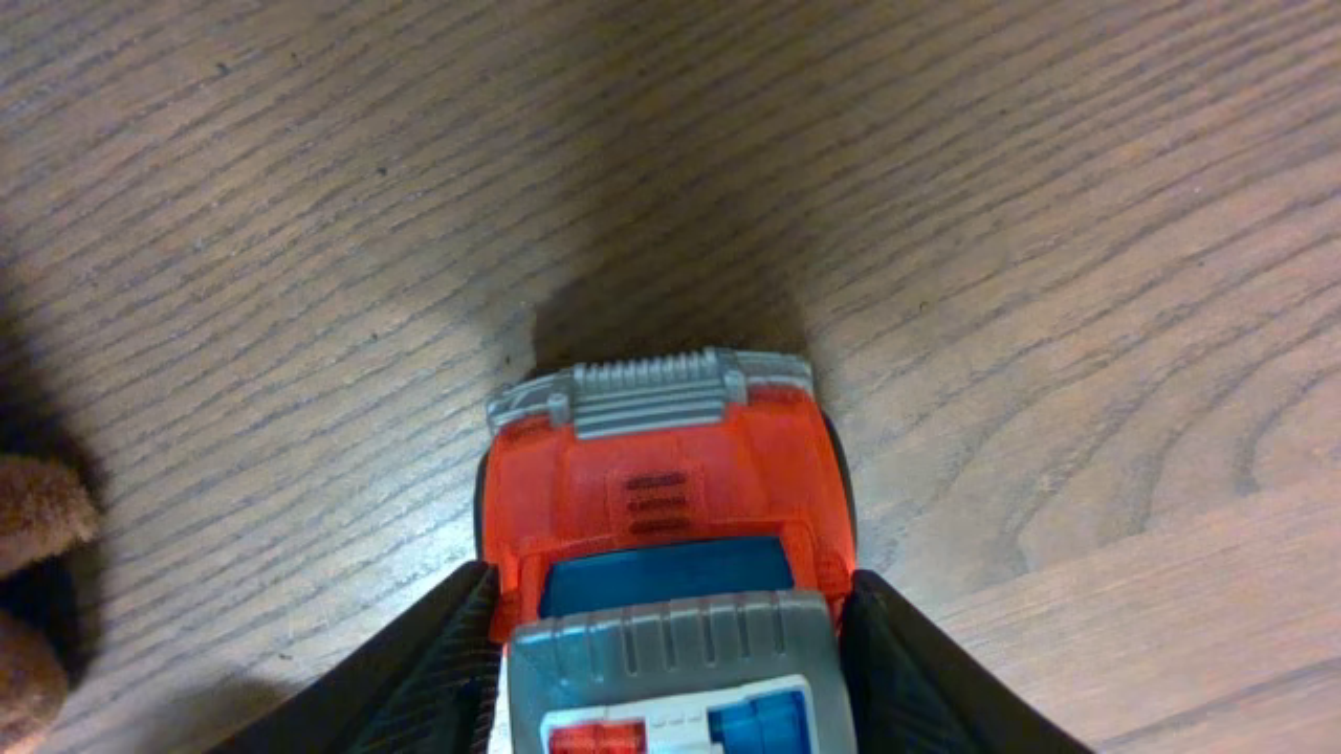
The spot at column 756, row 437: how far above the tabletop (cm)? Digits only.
4.1
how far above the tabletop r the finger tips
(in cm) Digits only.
4.6
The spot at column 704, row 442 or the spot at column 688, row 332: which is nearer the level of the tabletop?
spot at column 688, row 332
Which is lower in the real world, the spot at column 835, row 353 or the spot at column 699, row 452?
spot at column 835, row 353
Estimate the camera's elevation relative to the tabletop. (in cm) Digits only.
13.0
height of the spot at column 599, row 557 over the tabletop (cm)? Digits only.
5.0
